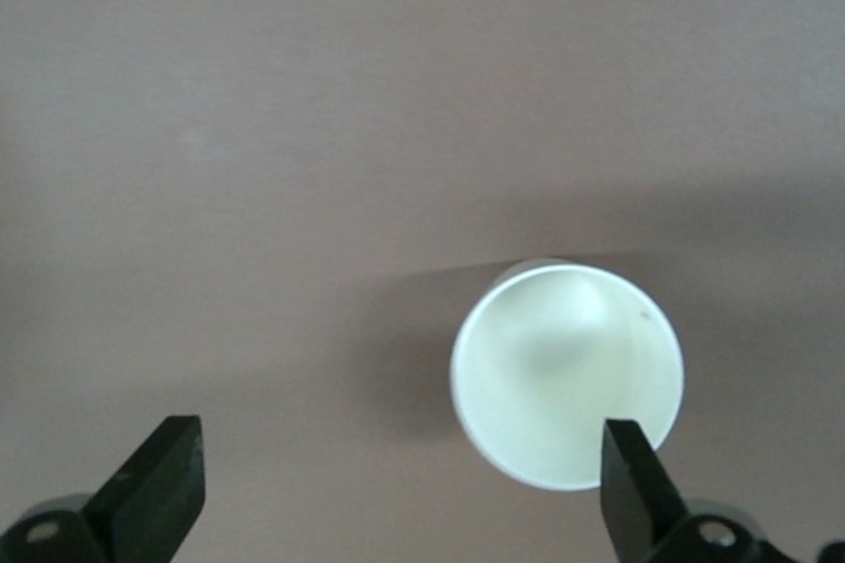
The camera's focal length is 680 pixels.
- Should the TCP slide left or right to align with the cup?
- right
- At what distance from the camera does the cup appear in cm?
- 30.6 centimeters
